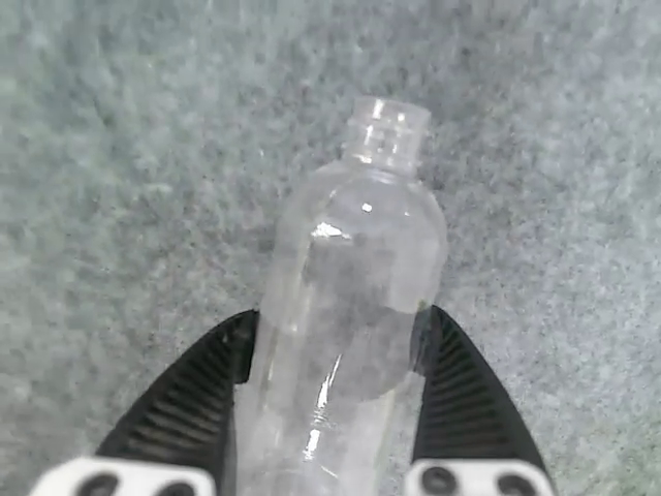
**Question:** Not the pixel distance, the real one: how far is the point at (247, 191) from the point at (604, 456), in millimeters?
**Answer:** My estimate is 165 millimeters.

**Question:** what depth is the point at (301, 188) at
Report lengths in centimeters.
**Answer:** It's 13.1 centimeters away.

